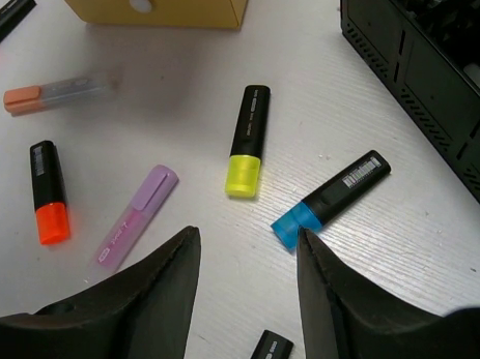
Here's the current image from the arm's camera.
In this picture, how far from the camera is the orange highlighter at <44, 159>?
[1] 11.1 cm
[2] 38.5 cm
[3] 20.6 cm
[2]

The length of the purple highlighter at <162, 180> is what?
[1] 42.2 cm
[2] 22.1 cm
[3] 6.0 cm
[4] 11.6 cm
[4]

Planning a pinch grasp on the purple highlighter at <162, 180>: how wide is it?
[1] 4.0 cm
[2] 2.3 cm
[3] 7.0 cm
[4] 1.3 cm
[2]

Any idea how wide the yellow highlighter at <251, 123> is?
2.6 cm

What's the camera's distance to the yellow highlighter at <251, 123>?
[1] 35.4 cm
[2] 76.5 cm
[1]

